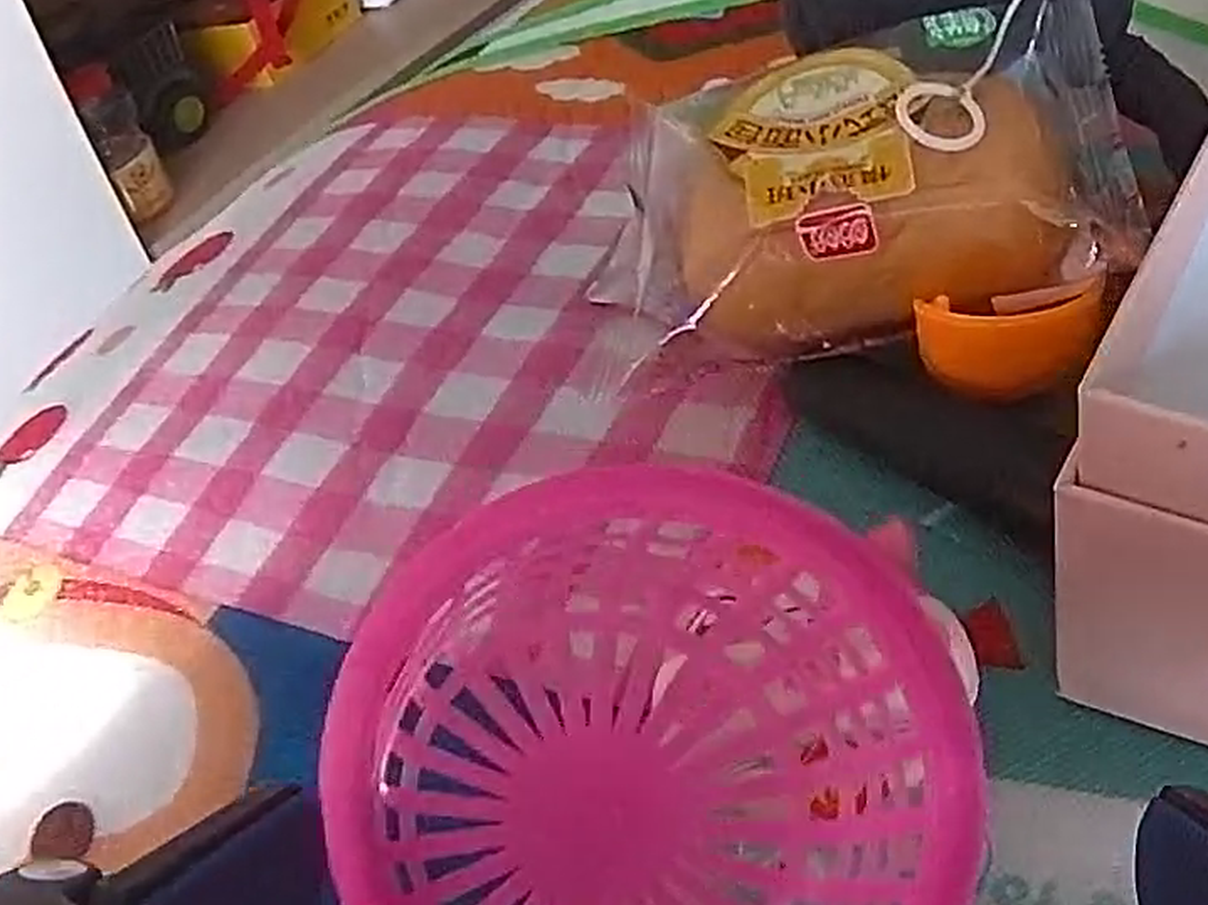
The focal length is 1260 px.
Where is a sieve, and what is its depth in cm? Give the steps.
Position in the image: (658, 793)
Edge pixels: (328, 712), (972, 895)
Size in pixels = sqrt((972 - 328)**2 + (895 - 712)**2) = 669 px
True size ~ 7.2 cm
Distance from the camera = focal length * true size / size in pixels = 1260 * 7.2 / 669 = 13.6 cm
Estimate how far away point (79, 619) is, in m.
0.265
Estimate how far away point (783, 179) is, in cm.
24.0
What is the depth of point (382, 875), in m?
0.130
